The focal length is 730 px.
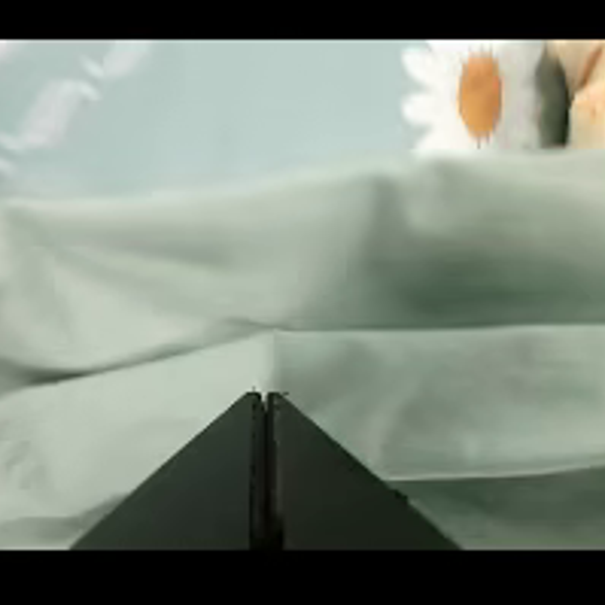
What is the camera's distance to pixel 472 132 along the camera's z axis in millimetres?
370

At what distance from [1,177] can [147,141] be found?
0.164ft

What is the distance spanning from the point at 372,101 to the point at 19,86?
0.155 metres

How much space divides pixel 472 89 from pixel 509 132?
4.1cm

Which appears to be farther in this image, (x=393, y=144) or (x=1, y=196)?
(x=393, y=144)

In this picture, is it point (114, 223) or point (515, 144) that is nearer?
point (114, 223)

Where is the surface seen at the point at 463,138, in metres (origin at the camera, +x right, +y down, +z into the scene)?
(0.079, -0.081, 0.363)

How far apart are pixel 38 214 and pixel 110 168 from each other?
28 millimetres

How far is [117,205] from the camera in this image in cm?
23.0

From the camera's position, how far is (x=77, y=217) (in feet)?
0.727

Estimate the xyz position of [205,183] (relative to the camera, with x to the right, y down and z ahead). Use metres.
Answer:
(-0.034, -0.041, 0.254)

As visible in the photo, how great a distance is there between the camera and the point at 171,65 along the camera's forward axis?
23.6 centimetres

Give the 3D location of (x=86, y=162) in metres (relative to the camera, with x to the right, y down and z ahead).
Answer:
(-0.066, -0.043, 0.221)

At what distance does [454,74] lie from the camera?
13.85 inches

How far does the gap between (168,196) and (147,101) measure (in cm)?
3.1

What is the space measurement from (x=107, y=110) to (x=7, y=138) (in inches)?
1.32

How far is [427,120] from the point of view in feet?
1.111

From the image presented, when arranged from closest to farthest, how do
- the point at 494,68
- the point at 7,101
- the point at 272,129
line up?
the point at 7,101
the point at 272,129
the point at 494,68

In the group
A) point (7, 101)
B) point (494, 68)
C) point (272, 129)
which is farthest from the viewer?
point (494, 68)

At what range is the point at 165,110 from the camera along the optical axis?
0.779ft

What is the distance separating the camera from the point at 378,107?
31.4 centimetres

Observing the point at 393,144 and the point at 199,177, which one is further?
the point at 393,144

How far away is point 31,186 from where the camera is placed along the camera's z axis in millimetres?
210
